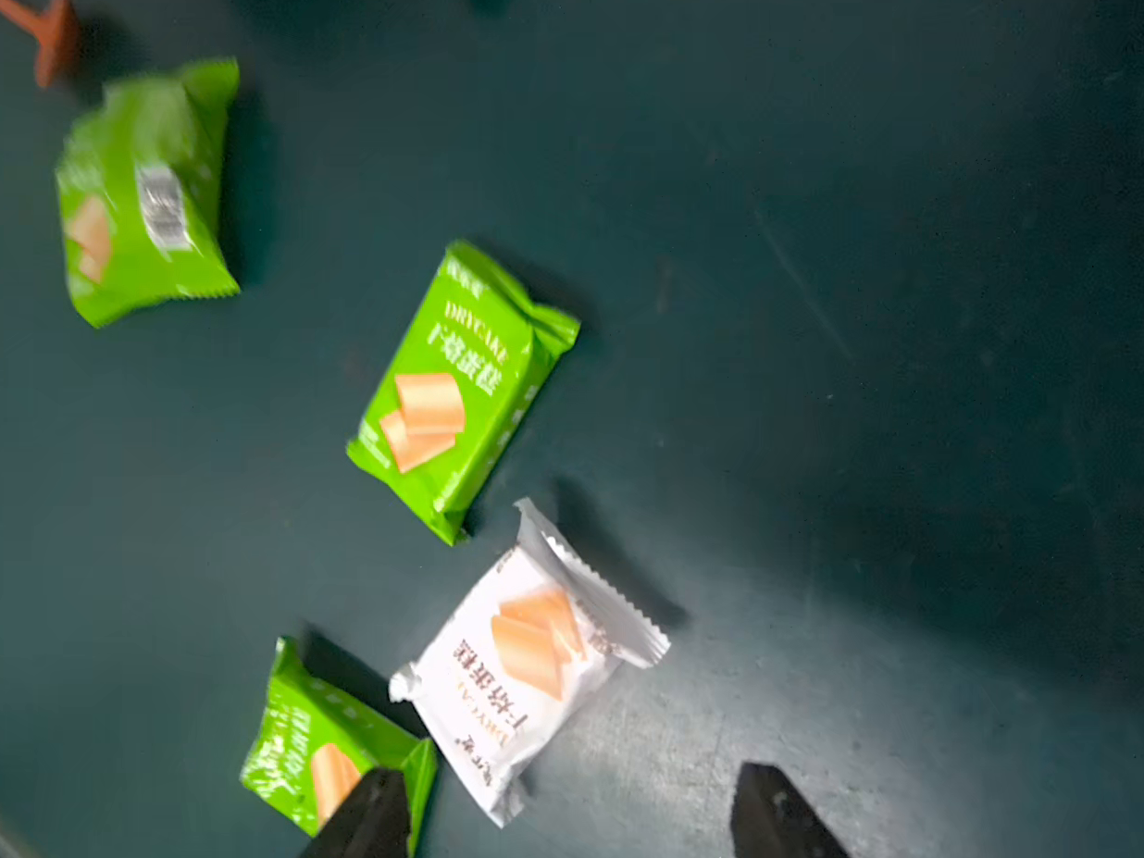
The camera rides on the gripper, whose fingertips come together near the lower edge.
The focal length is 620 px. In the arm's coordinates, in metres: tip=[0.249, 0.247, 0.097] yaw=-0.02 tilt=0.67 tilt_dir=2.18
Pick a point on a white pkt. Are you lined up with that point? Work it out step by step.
White pkt: at (528, 663)
Spot straight below the gripper: (684, 670)
Gap right in the picture ≈ -0.042 m
Gap up in the picture ≈ 0.000 m
Picture right, in the arm's axes = (cos(yaw), sin(yaw)) = (cos(-0.02), sin(-0.02)) = (1.000, -0.020)
Picture up, in the arm's axes = (-sin(yaw), cos(yaw)) = (0.020, 1.000)
Move = gap right × picture right + gap up × picture up = -0.042 × (1.000, -0.020) + 0.000 × (0.020, 1.000) = (-0.042, 0.001) m
New position = tip + move = (0.249, 0.247) + (-0.042, 0.001) = (0.207, 0.248) m
Length of the move = √((-0.042)² + 0.001²) = 0.042 m
Lined up (within 0.02 m)? 0.042 ≥ 0.02, so no
